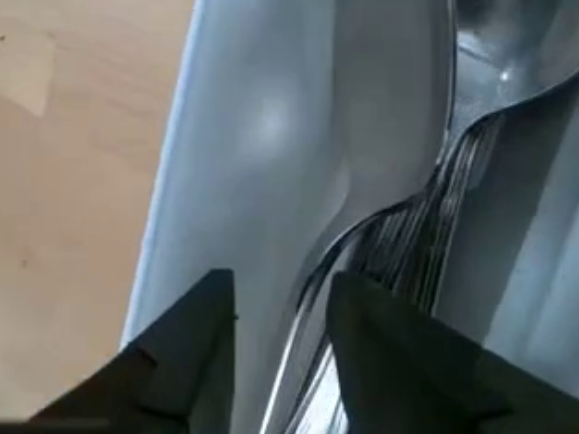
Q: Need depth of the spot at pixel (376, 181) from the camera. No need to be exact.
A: Approx. 114 mm.
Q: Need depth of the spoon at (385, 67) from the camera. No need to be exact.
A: Approx. 111 mm.
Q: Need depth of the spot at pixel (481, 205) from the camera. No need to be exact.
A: Approx. 107 mm.
